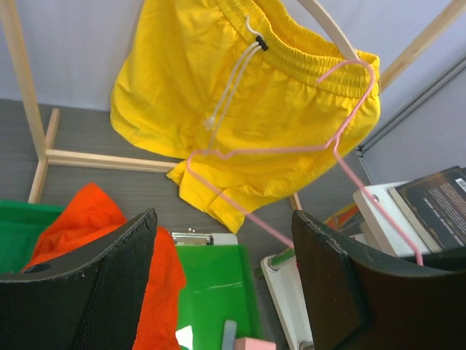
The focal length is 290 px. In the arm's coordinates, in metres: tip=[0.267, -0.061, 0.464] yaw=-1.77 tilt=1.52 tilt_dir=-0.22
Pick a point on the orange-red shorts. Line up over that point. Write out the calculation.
Orange-red shorts: at (87, 226)
Spot straight below the gripper: (137, 334)
Error right in the image ≈ -0.117 m
Error up in the image ≈ 0.149 m
Image right, in the arm's axes = (cos(yaw), sin(yaw)) = (cos(-1.77), sin(-1.77)) = (-0.198, -0.980)
Image up, in the arm's axes = (-sin(yaw), cos(yaw)) = (0.980, -0.198)
Move = error right × image right + error up × image up = -0.117 × (-0.198, -0.980) + 0.149 × (0.980, -0.198) = (0.169, 0.085) m
Goal = tip + move = (0.267, -0.061) + (0.169, 0.085) = (0.436, 0.024) m
Distance to move = √(0.169² + 0.085²) = 0.189 m
Lined up to begin with (within 0.02 m)? 0.189 ≥ 0.02, so no
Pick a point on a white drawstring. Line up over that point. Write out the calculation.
White drawstring: at (241, 71)
Spot straight below the gripper: (137, 334)
Error right in the image ≈ 0.066 m
Error up in the image ≈ 0.332 m
Image right, in the arm's axes = (cos(yaw), sin(yaw)) = (cos(-1.77), sin(-1.77)) = (-0.198, -0.980)
Image up, in the arm's axes = (-sin(yaw), cos(yaw)) = (0.980, -0.198)
Move = error right × image right + error up × image up = 0.066 × (-0.198, -0.980) + 0.332 × (0.980, -0.198) = (0.312, -0.130) m
Goal = tip + move = (0.267, -0.061) + (0.312, -0.130) = (0.579, -0.191) m
Distance to move = √(0.312² + (-0.130)²) = 0.338 m
Lined up to begin with (within 0.02 m)? 0.338 ≥ 0.02, so no
